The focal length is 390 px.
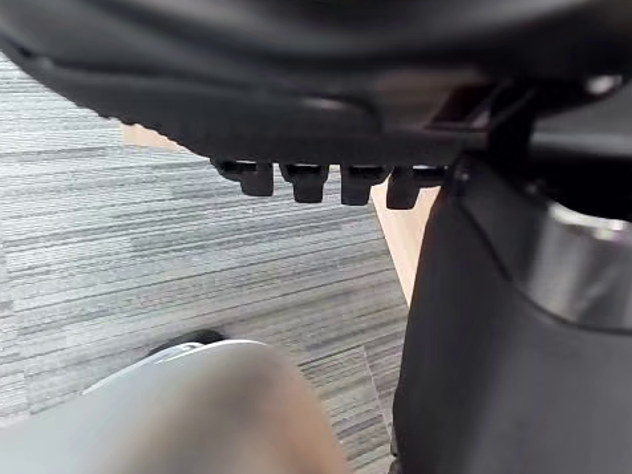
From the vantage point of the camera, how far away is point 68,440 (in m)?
0.063

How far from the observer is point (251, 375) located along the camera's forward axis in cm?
15.9

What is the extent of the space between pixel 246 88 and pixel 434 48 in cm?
2.1

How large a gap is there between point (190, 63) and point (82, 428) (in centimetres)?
5.8

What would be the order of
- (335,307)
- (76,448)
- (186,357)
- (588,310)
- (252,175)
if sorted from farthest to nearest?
(335,307) > (186,357) > (252,175) > (76,448) > (588,310)

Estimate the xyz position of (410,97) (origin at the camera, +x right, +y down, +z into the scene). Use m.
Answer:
(0.011, -0.016, 0.046)

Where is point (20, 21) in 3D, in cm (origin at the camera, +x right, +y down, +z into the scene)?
(-3.2, -2.3, 4.5)

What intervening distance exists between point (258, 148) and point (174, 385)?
0.155ft

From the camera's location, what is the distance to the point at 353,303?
724 millimetres

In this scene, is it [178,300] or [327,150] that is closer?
[327,150]

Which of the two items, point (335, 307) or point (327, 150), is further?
point (335, 307)

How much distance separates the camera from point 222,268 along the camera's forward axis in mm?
667

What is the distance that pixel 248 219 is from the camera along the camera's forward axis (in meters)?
0.706

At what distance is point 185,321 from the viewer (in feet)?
2.052

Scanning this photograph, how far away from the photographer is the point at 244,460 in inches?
2.47

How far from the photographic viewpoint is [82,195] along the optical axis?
632 millimetres

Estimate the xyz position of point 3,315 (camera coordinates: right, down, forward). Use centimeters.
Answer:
(-42.1, 10.6, 55.8)

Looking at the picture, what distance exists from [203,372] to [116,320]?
23.07 inches

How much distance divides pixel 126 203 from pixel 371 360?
48.7 centimetres

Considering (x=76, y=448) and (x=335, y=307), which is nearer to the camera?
(x=76, y=448)

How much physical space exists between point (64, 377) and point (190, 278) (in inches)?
8.19

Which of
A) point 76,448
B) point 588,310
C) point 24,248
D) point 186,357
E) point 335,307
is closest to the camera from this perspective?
point 588,310

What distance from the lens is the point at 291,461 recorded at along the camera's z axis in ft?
0.222
